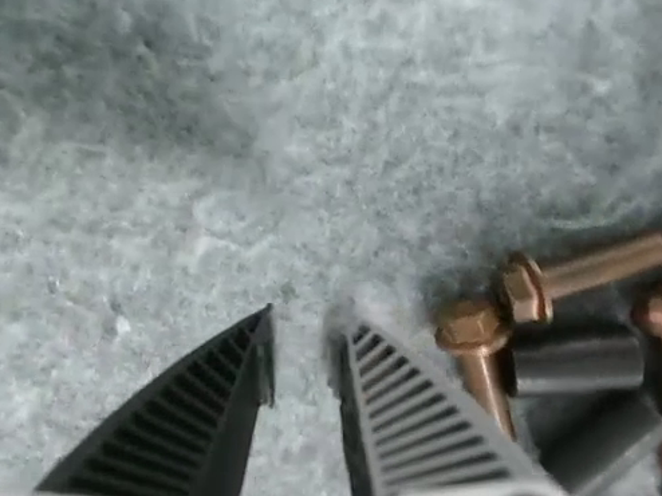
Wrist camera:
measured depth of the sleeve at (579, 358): 0.168 meters
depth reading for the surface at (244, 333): 0.125 meters
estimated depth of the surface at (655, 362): 0.179 meters
